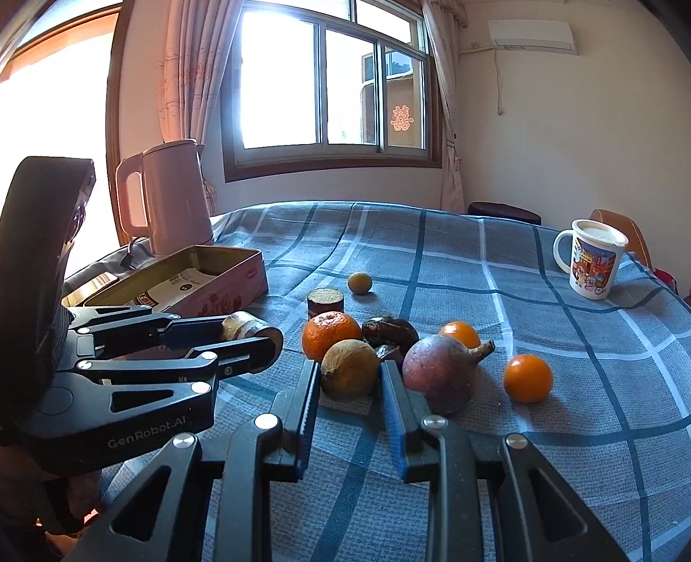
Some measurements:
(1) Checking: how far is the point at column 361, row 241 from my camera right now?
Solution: 18 inches
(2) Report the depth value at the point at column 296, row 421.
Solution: 3 inches
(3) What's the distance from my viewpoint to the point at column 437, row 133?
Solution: 82 inches
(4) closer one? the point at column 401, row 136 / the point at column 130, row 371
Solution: The point at column 130, row 371
